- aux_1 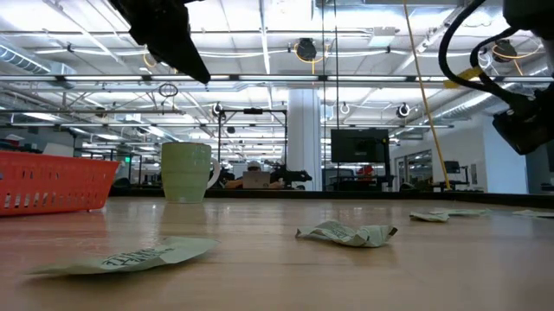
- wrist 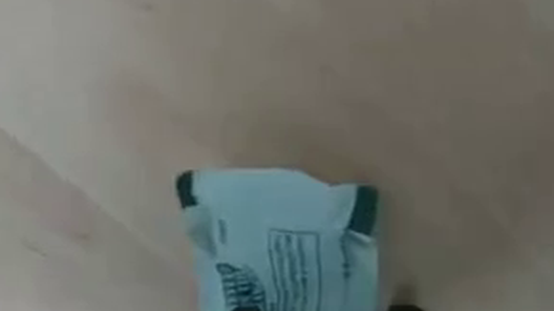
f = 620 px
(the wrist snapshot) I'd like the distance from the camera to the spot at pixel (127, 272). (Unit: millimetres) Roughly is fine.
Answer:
105 mm
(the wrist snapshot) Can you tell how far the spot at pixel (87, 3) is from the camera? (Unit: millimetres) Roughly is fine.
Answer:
85 mm
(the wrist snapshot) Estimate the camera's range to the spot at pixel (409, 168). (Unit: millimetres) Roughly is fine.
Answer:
86 mm
